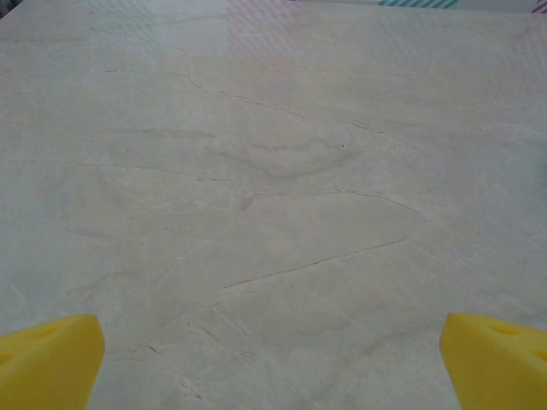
Q1. Estimate the camera's range to point (519,363). Tell me briefly.
A1. Somewhere near 68 millimetres.

Q2. Please report the distance between the lens and point (172,240). Answer in a sentence.
A2. Point (172,240) sits about 177 millimetres away.

Q3. camera to point (164,42) distance pls
Answer in a sentence.
A3. I'd say 305 millimetres.

Q4. What's the camera's distance to point (175,116)? Tell me briefly.
A4. 240 millimetres or so.

Q5. How far is point (175,116) located from point (200,254)? Tell me briefly.
A5. roughly 116 millimetres

Q6. Range to point (200,254)? Answer in a sentence.
A6. It's 173 millimetres away.

